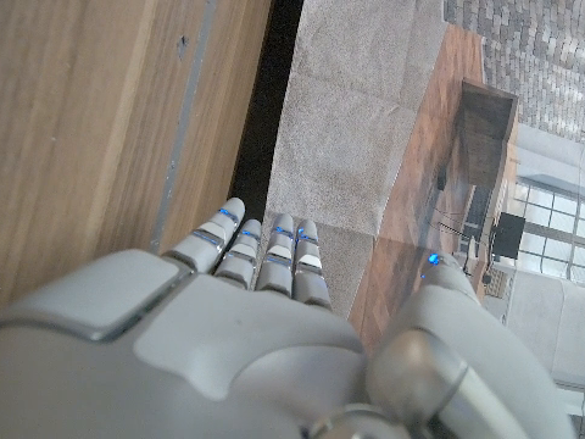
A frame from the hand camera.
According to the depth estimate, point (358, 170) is 45.7 centimeters from the camera.
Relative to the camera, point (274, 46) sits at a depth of 49.0 centimeters.
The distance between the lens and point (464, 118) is 46.8 centimeters.
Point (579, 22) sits 48.5 centimeters from the camera.
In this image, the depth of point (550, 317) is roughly 46.4 centimeters.
